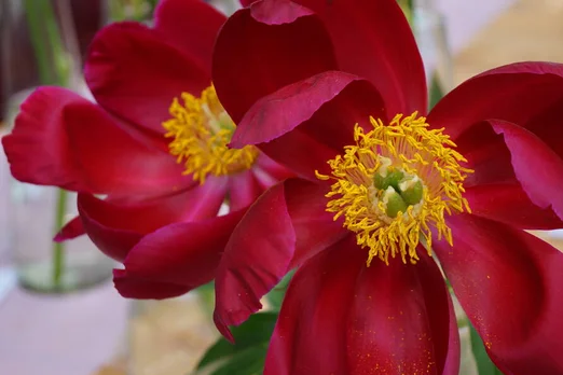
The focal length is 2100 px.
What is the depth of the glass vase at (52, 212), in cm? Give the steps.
Edge pixels: (56, 187), (56, 292)
Actual size ~ 5.8 cm
Apparent size = 292 - 187 = 105 px
Depth = focal length * actual size / apparent size = 2100 * 5.8 / 105 = 116.0 cm
